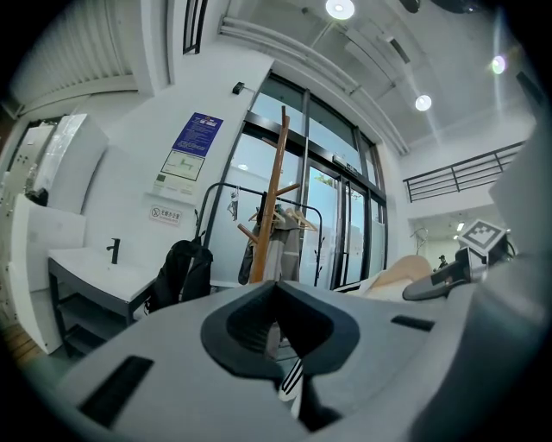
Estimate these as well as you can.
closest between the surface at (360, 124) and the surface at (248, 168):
The surface at (248, 168)
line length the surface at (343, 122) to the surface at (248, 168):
10.3 feet
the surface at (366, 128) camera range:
9.2 feet
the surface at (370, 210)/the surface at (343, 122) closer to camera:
The surface at (370, 210)
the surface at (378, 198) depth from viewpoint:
8.5 feet
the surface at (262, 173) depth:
5.0 feet
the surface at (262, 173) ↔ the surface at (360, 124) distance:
11.4 feet
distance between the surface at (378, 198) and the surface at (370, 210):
2.3 feet
